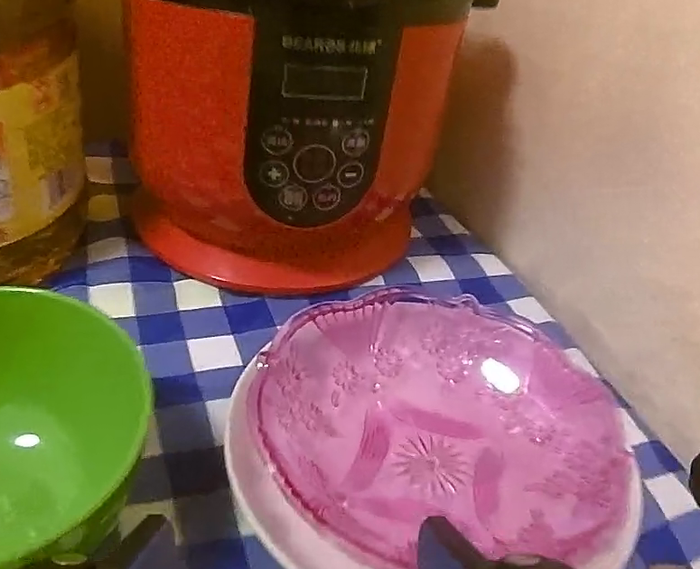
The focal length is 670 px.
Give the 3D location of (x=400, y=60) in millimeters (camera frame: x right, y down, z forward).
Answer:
(28, -121, 348)

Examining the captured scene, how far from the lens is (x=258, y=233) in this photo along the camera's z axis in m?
0.400

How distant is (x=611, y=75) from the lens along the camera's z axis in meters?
0.393

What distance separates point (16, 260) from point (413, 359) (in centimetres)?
24.6

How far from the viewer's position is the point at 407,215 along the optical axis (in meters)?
0.505

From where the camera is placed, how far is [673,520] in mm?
324

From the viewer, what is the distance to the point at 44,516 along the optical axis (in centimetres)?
26.0

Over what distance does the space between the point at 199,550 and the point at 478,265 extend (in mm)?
304

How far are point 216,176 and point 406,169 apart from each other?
0.379ft

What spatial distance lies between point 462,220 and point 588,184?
149 millimetres

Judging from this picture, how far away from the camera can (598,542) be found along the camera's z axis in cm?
26.2

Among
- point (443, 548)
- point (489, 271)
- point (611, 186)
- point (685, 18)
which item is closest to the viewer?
point (443, 548)

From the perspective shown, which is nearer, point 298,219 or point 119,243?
point 298,219

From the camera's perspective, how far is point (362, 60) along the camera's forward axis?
33.7cm

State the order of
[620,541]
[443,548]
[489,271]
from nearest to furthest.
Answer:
[443,548] → [620,541] → [489,271]

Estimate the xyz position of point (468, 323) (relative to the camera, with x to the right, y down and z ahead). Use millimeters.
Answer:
(66, 21, 372)

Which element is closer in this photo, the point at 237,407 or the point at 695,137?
the point at 237,407

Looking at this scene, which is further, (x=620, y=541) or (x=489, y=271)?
(x=489, y=271)

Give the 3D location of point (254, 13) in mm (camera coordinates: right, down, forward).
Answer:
(-45, -136, 315)

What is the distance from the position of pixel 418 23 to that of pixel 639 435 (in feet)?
0.888

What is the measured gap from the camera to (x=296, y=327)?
33.8 cm

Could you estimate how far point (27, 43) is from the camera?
31.4cm

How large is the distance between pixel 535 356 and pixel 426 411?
0.220 ft
